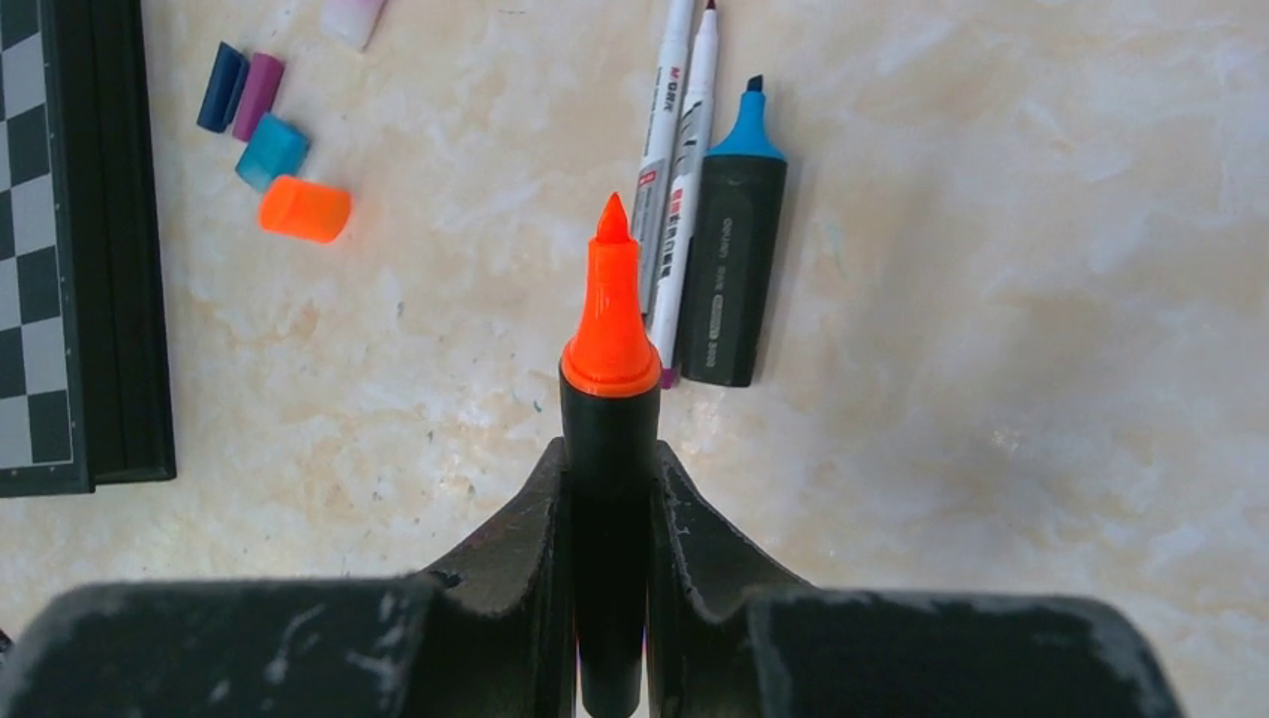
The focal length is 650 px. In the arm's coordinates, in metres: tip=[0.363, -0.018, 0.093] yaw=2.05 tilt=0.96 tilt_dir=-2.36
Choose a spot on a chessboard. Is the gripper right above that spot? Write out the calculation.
Chessboard: pixel (86, 400)
Where the gripper would land: (712, 429)
Error right in the image: about -0.299 m
Error up in the image: about 0.004 m
Image right, in the arm's axes = (cos(yaw), sin(yaw)) = (cos(2.05), sin(2.05)) = (-0.461, 0.887)
Image up, in the arm's axes = (-sin(yaw), cos(yaw)) = (-0.887, -0.461)
Move = error right * image right + error up * image up = -0.299 * (-0.461, 0.887) + 0.004 * (-0.887, -0.461) = (0.134, -0.267) m
New position = tip + move = (0.363, -0.018) + (0.134, -0.267) = (0.497, -0.285) m
Length of the move = sqrt(0.134^2 + (-0.267)^2) = 0.299 m
Lined up (within 0.02 m)? 0.299 >= 0.02, so no
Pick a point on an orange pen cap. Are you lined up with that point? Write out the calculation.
Orange pen cap: pixel (306, 208)
Where the gripper would land: (712, 429)
Error right in the image: about -0.171 m
Error up in the image: about 0.088 m
Image right, in the arm's axes = (cos(yaw), sin(yaw)) = (cos(2.05), sin(2.05)) = (-0.461, 0.887)
Image up, in the arm's axes = (-sin(yaw), cos(yaw)) = (-0.887, -0.461)
Move = error right * image right + error up * image up = -0.171 * (-0.461, 0.887) + 0.088 * (-0.887, -0.461) = (0.001, -0.192) m
New position = tip + move = (0.363, -0.018) + (0.001, -0.192) = (0.364, -0.210) m
Length of the move = sqrt(0.001^2 + (-0.192)^2) = 0.192 m
Lined up (within 0.02 m)? 0.192 >= 0.02, so no
